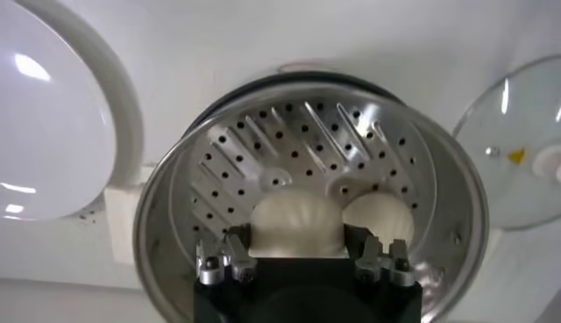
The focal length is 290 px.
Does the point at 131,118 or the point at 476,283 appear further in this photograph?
the point at 476,283

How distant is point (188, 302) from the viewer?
286mm

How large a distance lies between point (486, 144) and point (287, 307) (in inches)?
17.78

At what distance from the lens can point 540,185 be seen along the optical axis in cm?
47.9

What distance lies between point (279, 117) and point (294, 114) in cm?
1.4

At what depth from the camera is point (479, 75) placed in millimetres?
402

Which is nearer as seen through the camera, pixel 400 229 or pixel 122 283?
pixel 400 229

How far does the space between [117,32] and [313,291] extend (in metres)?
0.389

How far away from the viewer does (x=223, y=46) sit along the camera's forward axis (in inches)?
14.70

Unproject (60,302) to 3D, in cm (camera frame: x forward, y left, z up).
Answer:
(51.9, 40.2, -24.7)

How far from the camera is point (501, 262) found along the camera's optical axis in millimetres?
558

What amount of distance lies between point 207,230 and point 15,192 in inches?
13.84

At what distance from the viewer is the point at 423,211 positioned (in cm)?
31.0

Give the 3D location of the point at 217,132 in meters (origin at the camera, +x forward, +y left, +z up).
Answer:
(0.270, 0.061, 0.030)

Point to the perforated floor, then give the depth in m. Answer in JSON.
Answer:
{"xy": [263, 157], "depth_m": 0.281}

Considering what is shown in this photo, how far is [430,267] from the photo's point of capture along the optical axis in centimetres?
30.6

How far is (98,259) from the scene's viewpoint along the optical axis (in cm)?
51.3
